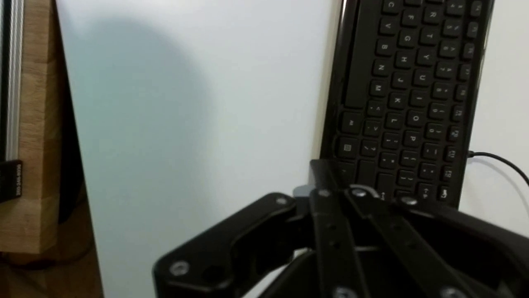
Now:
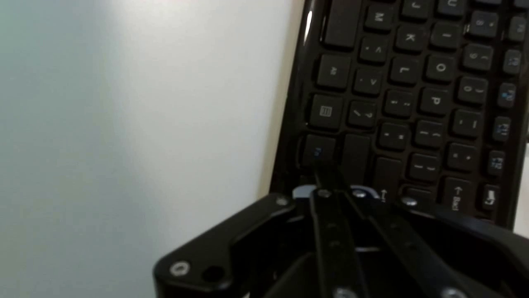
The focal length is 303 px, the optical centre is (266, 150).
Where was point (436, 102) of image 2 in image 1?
[413, 139]
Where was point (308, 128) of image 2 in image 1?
[337, 157]
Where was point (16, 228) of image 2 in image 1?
[161, 227]
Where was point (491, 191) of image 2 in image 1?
[444, 190]
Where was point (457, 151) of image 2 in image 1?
[425, 168]
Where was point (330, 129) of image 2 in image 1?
[350, 158]
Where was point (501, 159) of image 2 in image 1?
[450, 171]
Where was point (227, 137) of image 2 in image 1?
[285, 163]
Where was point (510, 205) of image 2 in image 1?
[455, 196]
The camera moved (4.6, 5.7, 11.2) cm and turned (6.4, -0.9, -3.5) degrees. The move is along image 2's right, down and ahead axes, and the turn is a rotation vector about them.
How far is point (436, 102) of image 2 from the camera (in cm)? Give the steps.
Match in image 1: (413, 139)
Lens distortion: small
Corrected for the turn = (413, 139) rotated by (-6.4, 0.9, 3.5) degrees = (419, 182)
Parallax in y = 182 - 102 = 80 px
Pixels from centre = 182 - 150 = 32 px
Depth = (focal length * move down - pixels from centre * move ahead) / parallax = (303 * 5.7 - 32 * 11.2) / 80 = (1727.1 - 358.4) / 80 = 1368.7 / 80 = 17.1 cm
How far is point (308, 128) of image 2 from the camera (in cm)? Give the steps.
Match in image 1: (337, 157)
Lens distortion: small
Corrected for the turn = (337, 157) rotated by (-6.4, 0.9, 3.5) degrees = (341, 196)
Parallax in y = 196 - 128 = 68 px
Pixels from centre = 196 - 150 = 46 px
Depth = (focal length * move down - pixels from centre * move ahead) / parallax = (303 * 5.7 - 46 * 11.2) / 68 = (1727.1 - 515.2) / 68 = 1211.9 / 68 = 17.8 cm
